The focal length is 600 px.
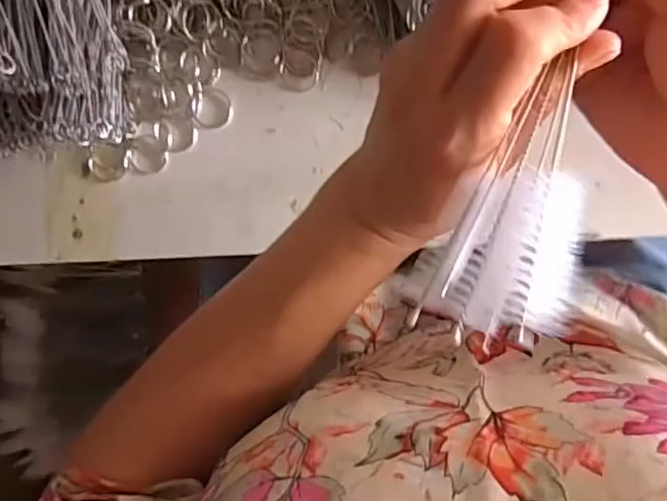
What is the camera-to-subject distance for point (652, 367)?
236 mm

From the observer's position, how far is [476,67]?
19.6cm

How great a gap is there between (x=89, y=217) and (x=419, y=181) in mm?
245

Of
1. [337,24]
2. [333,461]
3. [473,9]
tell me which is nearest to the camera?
[473,9]

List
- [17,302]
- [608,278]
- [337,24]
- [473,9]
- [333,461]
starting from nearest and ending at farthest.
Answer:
[473,9] → [333,461] → [337,24] → [608,278] → [17,302]

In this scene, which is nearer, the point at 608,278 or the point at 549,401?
the point at 549,401

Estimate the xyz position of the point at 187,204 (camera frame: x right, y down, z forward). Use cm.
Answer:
(-9.3, -2.9, 38.4)

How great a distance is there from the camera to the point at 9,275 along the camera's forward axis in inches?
33.37

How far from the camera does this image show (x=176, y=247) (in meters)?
0.386

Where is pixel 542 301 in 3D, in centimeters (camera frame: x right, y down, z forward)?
(6.8, 1.7, 19.5)

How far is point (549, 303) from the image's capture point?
194mm

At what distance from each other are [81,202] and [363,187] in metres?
0.209

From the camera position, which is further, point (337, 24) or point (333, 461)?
point (337, 24)

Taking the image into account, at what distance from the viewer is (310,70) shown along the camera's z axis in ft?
1.216

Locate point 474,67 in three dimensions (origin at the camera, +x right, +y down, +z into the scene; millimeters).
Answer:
(46, -59, 196)

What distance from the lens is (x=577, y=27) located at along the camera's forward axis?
19.9cm

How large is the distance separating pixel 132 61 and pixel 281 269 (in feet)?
0.579

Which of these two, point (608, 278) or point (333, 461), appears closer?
point (333, 461)

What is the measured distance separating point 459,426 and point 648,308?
23.4 cm

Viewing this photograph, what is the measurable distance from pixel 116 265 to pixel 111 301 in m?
0.054

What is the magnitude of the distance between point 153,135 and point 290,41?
0.103 metres

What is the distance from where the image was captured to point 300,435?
0.232 metres

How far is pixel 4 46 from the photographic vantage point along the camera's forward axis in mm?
336
